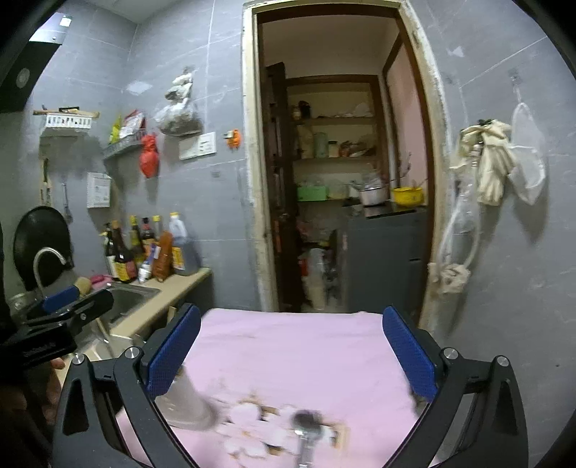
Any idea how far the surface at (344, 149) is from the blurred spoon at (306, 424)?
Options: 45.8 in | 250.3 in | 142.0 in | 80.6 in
80.6 in
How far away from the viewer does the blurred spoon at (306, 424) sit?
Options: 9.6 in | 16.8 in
9.6 in
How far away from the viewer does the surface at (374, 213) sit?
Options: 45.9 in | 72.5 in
45.9 in
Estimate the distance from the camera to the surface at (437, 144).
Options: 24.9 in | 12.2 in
24.9 in
